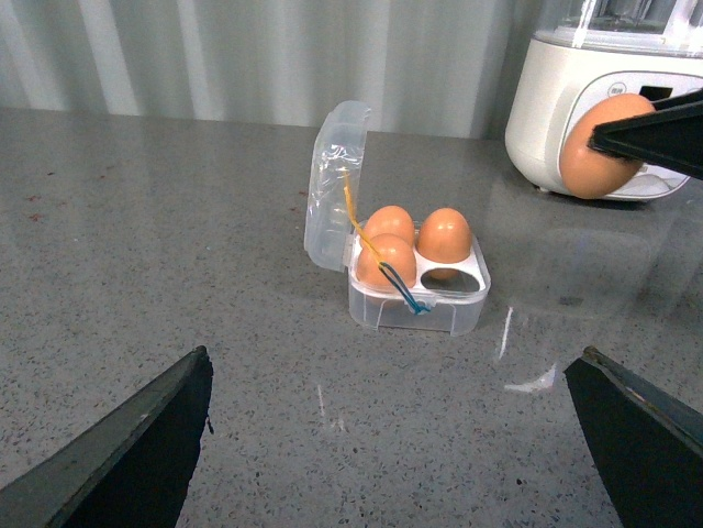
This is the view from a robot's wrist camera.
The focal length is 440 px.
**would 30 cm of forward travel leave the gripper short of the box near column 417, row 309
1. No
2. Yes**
1.

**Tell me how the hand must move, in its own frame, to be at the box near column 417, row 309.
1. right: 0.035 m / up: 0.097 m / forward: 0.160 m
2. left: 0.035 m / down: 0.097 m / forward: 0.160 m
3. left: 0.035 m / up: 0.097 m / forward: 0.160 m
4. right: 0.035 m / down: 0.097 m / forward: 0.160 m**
4.

